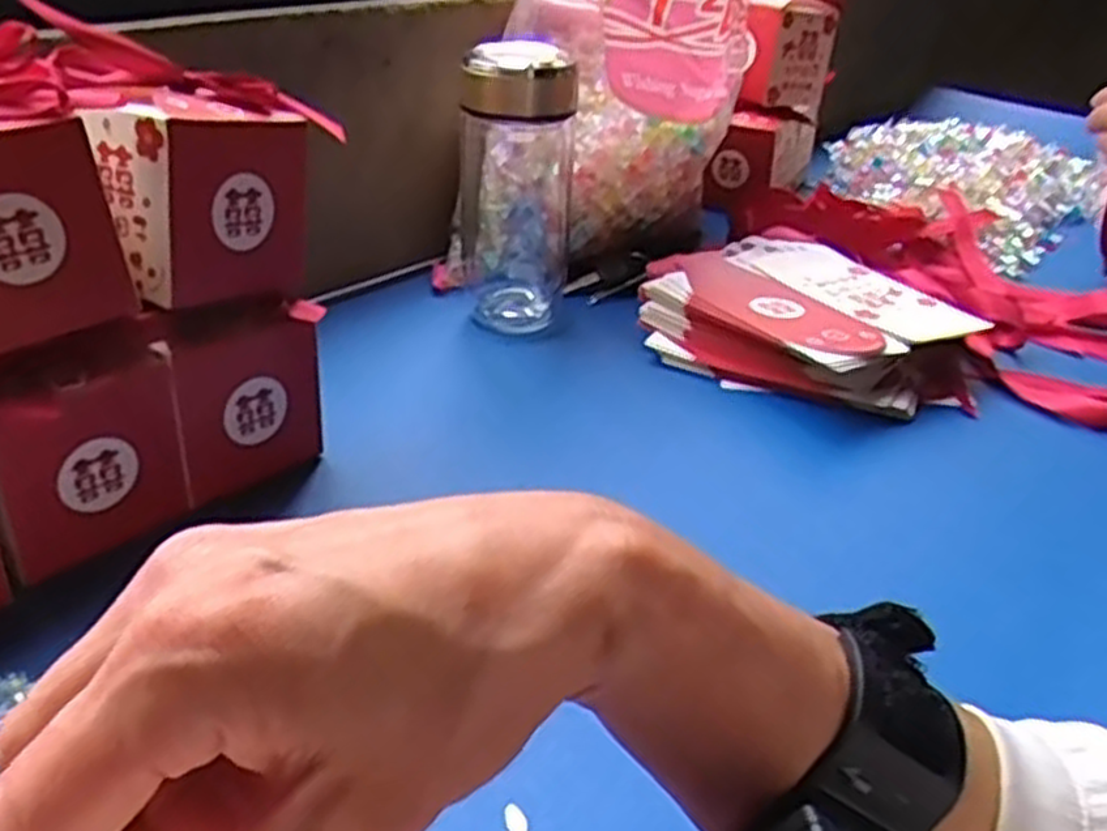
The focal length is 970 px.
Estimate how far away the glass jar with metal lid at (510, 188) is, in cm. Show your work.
Opposite edges: (521, 39), (512, 336)
Actual size ≈ 21.0 cm
Apparent size = √((521 - 512)² + (336 - 39)²) = 297 px
Distance = focal length · actual size / apparent size = 970 · 21.0 / 297 = 68.6 cm
